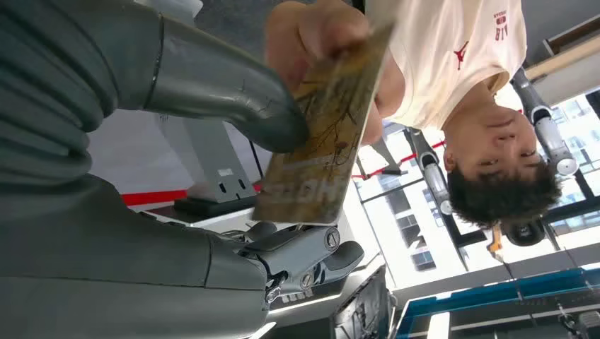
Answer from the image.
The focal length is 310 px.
Input: From this vantage point, how far off is the point at (x=426, y=165)?
Output: 6.1 feet
